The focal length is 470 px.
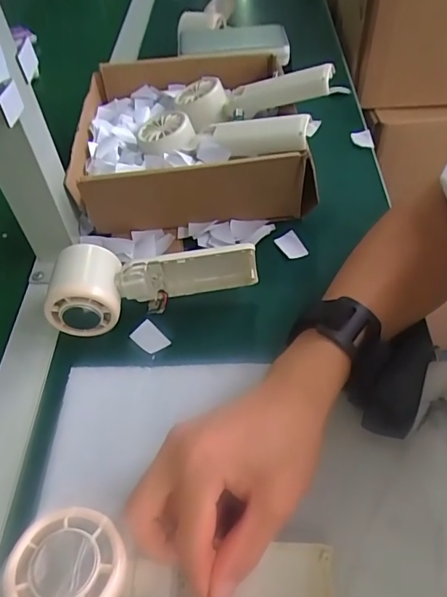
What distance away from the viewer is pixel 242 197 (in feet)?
1.40

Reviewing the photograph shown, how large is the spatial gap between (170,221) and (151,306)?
94 millimetres

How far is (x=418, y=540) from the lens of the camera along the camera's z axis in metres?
0.27

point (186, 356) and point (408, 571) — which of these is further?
point (186, 356)

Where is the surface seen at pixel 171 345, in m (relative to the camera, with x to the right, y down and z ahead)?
(-0.041, 0.037, 0.374)

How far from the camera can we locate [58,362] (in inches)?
14.25

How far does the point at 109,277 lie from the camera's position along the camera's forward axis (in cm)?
36.8

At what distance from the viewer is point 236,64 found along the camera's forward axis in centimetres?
51.3

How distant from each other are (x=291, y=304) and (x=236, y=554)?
0.665 ft

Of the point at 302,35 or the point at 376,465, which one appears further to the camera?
the point at 302,35

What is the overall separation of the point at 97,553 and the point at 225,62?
0.49 metres

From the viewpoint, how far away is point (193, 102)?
0.47 meters

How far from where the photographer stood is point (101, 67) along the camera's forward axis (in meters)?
0.51

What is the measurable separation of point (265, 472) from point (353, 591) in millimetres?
95

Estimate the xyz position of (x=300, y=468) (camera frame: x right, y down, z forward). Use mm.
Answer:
(40, 88, 243)

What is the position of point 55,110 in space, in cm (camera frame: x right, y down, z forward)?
(-25.1, -28.1, 70.0)

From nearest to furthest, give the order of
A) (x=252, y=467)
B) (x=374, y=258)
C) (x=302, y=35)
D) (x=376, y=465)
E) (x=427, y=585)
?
(x=252, y=467) → (x=427, y=585) → (x=376, y=465) → (x=374, y=258) → (x=302, y=35)

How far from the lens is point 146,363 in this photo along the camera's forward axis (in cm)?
36.0

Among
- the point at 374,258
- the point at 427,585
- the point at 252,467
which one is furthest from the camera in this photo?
the point at 374,258

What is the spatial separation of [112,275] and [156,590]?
0.22 m

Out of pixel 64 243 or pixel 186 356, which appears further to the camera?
pixel 64 243

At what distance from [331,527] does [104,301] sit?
0.710ft

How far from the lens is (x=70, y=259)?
0.36 meters
